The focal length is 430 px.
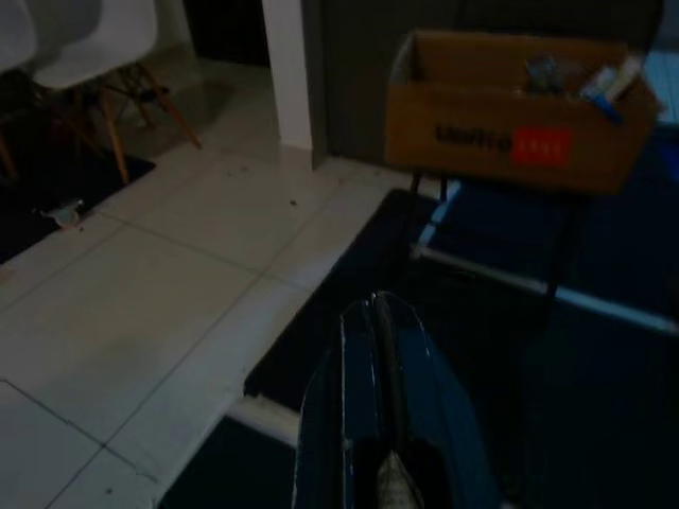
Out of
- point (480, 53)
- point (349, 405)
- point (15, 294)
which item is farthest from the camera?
point (15, 294)

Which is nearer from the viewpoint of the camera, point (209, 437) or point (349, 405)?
point (349, 405)

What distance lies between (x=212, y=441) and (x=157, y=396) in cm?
19.2

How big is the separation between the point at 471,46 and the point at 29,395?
129.9cm

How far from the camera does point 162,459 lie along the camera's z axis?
873 mm

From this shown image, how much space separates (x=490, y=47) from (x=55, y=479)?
1.297 metres

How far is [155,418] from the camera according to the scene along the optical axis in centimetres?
93.9

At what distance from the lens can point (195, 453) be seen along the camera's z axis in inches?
34.32

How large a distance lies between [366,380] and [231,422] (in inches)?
36.82

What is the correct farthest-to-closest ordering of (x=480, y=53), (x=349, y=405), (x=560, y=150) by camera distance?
1. (x=480, y=53)
2. (x=560, y=150)
3. (x=349, y=405)

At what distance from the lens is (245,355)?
3.453ft

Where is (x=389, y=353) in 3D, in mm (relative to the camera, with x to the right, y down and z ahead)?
(9, 19, 78)

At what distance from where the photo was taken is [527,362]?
100.0 centimetres

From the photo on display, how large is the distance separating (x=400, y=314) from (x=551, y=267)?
4.154ft

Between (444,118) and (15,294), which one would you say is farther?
(15,294)

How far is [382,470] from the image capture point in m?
0.065

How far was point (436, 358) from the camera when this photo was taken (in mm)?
79

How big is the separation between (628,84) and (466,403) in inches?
38.88

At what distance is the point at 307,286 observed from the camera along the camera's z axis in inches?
48.27

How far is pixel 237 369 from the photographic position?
1024 millimetres

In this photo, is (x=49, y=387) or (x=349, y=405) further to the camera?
(x=49, y=387)

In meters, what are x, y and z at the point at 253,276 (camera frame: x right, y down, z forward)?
(-0.257, 0.083, 1.273)

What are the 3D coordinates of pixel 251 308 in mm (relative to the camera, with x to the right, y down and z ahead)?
(-240, 163, 1174)
